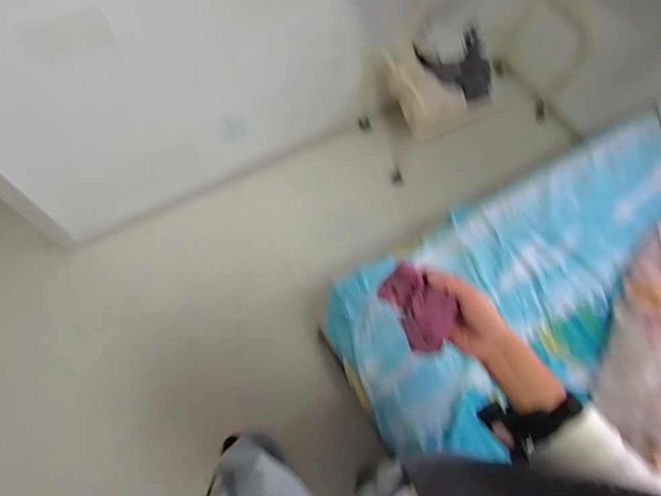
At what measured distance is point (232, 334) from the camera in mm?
1761

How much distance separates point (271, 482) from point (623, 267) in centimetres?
97.5

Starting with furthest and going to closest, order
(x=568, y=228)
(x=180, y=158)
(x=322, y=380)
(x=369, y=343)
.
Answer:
(x=322, y=380) > (x=180, y=158) > (x=568, y=228) > (x=369, y=343)

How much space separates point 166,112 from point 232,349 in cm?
98.6

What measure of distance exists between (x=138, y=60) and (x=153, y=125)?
0.206 meters

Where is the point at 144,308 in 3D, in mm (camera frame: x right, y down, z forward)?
(-718, 235, 1575)

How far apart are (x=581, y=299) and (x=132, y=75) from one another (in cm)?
136.8

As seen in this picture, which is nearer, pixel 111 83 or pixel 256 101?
pixel 111 83

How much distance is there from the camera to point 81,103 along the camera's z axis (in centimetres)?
112.0

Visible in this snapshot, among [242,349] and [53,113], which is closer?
[53,113]

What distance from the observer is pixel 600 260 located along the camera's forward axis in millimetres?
1040

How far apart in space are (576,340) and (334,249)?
105.5cm

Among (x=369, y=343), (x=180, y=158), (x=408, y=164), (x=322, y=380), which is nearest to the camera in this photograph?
(x=369, y=343)

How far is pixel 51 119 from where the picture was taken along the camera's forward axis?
110.4cm

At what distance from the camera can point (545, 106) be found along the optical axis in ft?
6.254

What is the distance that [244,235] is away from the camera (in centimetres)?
166.2

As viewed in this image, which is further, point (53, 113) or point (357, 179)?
point (357, 179)

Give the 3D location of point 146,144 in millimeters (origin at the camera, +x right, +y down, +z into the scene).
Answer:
(-610, -342, 1352)

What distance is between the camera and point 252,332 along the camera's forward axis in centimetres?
179.4

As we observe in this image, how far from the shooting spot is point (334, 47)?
1397 mm

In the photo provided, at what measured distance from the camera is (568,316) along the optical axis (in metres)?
0.976

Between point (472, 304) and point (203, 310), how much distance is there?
1.426 metres

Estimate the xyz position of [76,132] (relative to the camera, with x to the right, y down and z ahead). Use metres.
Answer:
(-0.733, -0.333, 1.178)
